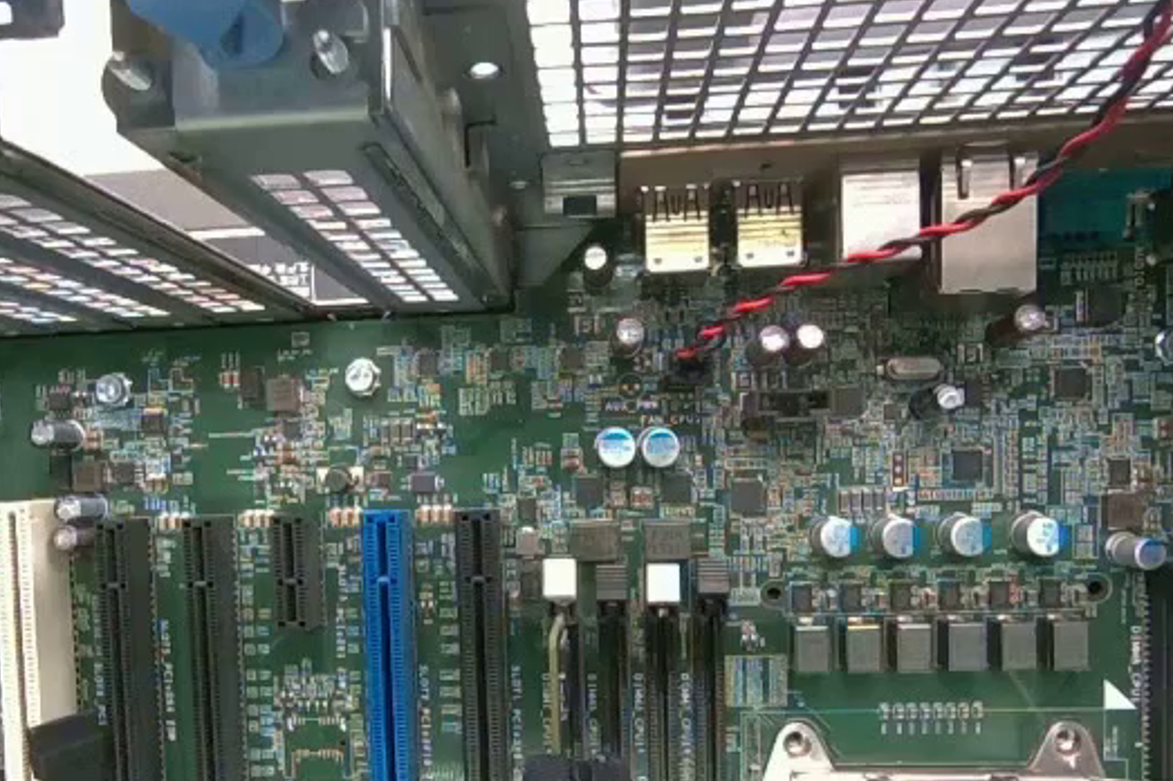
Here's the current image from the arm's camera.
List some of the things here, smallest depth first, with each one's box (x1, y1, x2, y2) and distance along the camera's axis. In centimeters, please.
- cylindrical capacitor: [985, 303, 1050, 346]; 17.3 cm
- cylindrical capacitor: [1009, 512, 1063, 559]; 17.8 cm
- cylindrical capacitor: [745, 323, 792, 368]; 17.8 cm
- cylindrical capacitor: [938, 514, 985, 559]; 17.9 cm
- cylindrical capacitor: [868, 514, 915, 561]; 18.1 cm
- cylindrical capacitor: [1106, 532, 1169, 570]; 18.2 cm
- cylindrical capacitor: [810, 516, 855, 559]; 18.2 cm
- cylindrical capacitor: [29, 420, 85, 449]; 19.4 cm

